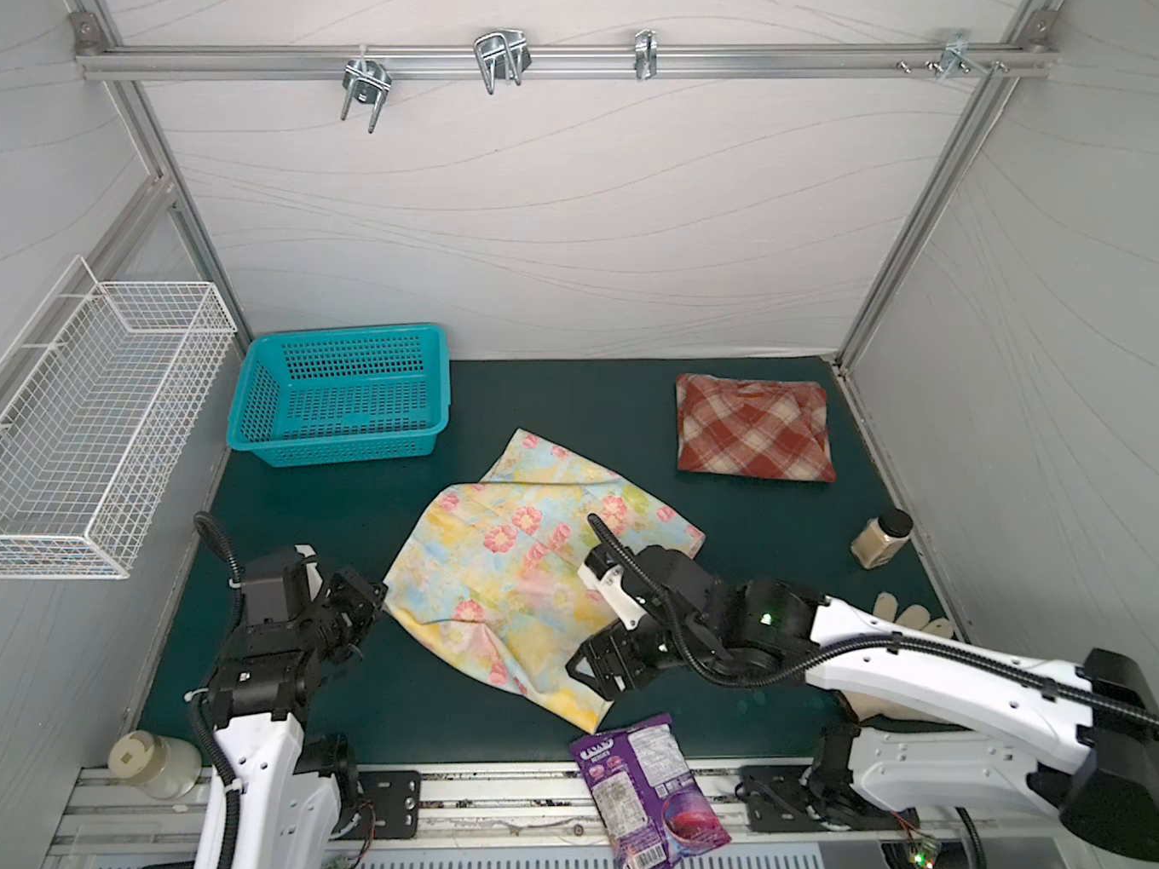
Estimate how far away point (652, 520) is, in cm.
98.6
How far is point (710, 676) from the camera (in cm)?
55.7
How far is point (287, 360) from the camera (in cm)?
116.1
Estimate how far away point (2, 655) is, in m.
0.66
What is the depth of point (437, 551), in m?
0.94
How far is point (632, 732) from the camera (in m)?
0.79
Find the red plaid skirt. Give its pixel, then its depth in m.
(757, 427), 1.103 m
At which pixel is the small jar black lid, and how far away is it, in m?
(885, 536), 0.903 m
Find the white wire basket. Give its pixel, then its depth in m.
(68, 454), 0.701 m
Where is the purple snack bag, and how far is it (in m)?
(654, 808), 0.725 m
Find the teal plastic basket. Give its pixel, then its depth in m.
(375, 394), 1.188 m
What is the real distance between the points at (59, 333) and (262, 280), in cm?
44.8
